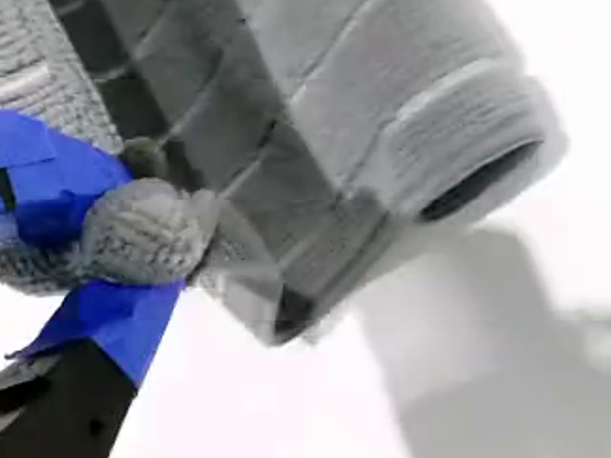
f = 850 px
### Of the spot at pixel (289,441) and the spot at pixel (596,72), is the latter farther from the camera? Write 1 for yes and 0 for no.
0

### In the actual world, the spot at pixel (187,417) is how far from the spot at pixel (289,441)? Roughly is fine.
0.03 meters

### What's the depth of the spot at pixel (364,447) in this frame? Roughly is fine.
0.22 meters

### Which is closest to the camera between the spot at pixel (187,417) and the spot at pixel (591,436)?
the spot at pixel (591,436)

### please estimate depth for the spot at pixel (421,319)
Roughly is fine.
0.20 meters

### From this vantage point, how far off is the spot at pixel (451,315)? Roughly is fine.
0.20 meters

### Any idea how far the spot at pixel (421,319) is from the spot at pixel (596,72)? Roughly is fine.
0.07 meters

